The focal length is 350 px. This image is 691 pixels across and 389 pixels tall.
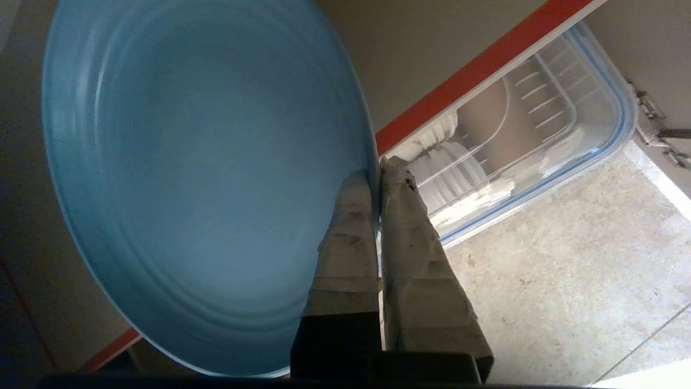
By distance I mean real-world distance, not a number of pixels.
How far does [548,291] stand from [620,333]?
11.4cm

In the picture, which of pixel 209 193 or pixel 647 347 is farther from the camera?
pixel 647 347

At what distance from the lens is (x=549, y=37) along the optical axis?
126 mm

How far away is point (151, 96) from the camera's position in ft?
0.579

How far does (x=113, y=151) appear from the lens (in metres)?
0.184

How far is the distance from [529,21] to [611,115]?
0.662 feet

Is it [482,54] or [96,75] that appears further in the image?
[96,75]

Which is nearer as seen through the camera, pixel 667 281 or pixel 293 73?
pixel 293 73

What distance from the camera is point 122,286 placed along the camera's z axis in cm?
18.1

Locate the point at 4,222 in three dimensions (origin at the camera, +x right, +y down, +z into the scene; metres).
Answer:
(-0.345, 0.026, 0.346)

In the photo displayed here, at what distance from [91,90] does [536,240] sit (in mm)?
614

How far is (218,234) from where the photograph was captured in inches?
7.26

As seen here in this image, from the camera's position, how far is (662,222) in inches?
19.37

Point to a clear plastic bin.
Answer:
(545,135)

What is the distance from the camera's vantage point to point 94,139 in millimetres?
180

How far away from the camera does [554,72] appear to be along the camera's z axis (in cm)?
28.7

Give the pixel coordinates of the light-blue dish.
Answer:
(205, 178)

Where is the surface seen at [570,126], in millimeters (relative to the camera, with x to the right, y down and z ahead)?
(184, -57, 282)

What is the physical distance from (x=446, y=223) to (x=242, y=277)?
0.221 metres
